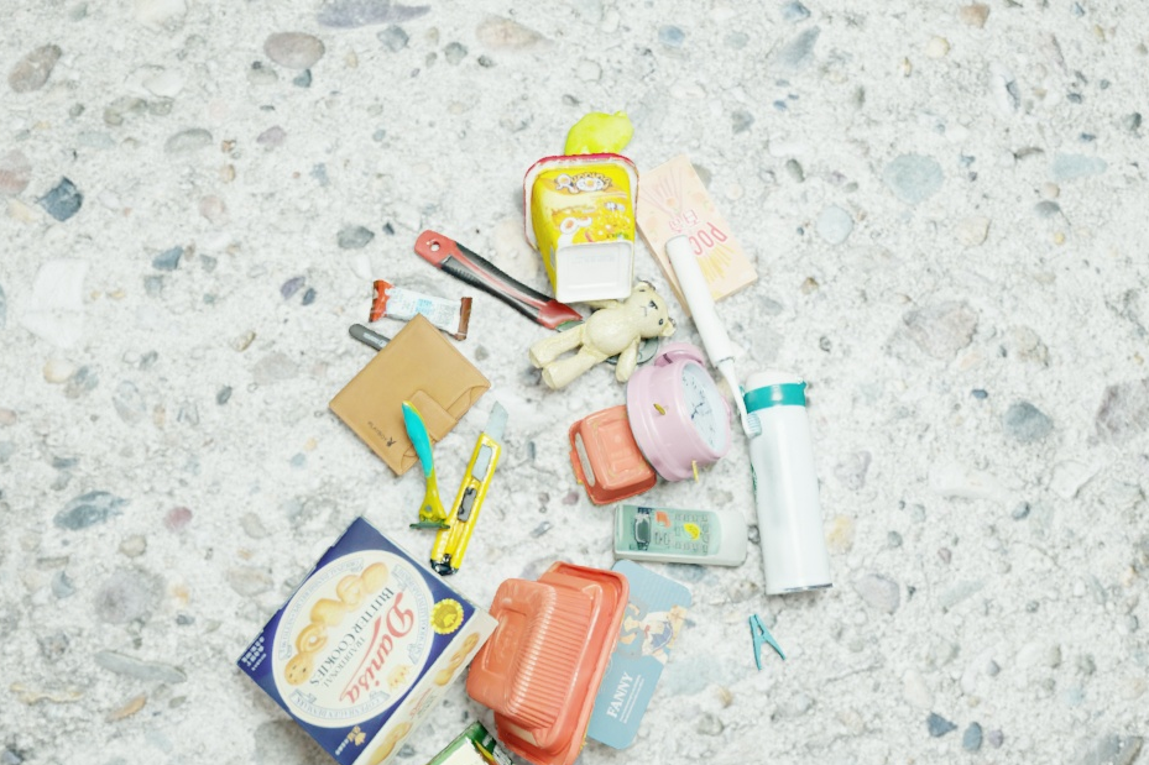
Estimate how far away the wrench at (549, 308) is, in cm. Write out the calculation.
Opposite edges: (415, 244), (651, 356)
Physical size across the view ~ 27.0 cm
Size in pixels = sqrt((651 - 415)**2 + (356 - 244)**2) = 261 px
Focal length ~ 1130 px
Distance = focal length * physical size / size in pixels = 1130 * 27.0 / 261 = 116.9 cm
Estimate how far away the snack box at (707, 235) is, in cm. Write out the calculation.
Opposite edges: (653, 168), (725, 297)
Physical size across the view ~ 15.6 cm
Size in pixels = sqrt((725 - 653)**2 + (297 - 168)**2) = 148 px
Distance = focal length * physical size / size in pixels = 1130 * 15.6 / 148 = 119.1 cm
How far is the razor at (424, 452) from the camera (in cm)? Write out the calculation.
Opposite edges: (408, 401), (419, 529)
Physical size across the view ~ 12.5 cm
Size in pixels = sqrt((419 - 408)**2 + (529 - 401)**2) = 128 px
Distance = focal length * physical size / size in pixels = 1130 * 12.5 / 128 = 110.4 cm
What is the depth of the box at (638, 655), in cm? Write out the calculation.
Opposite edges: (656, 572), (589, 737)
Physical size across the view ~ 17.3 cm
Size in pixels = sqrt((656 - 589)**2 + (737 - 572)**2) = 178 px
Distance = focal length * physical size / size in pixels = 1130 * 17.3 / 178 = 109.8 cm
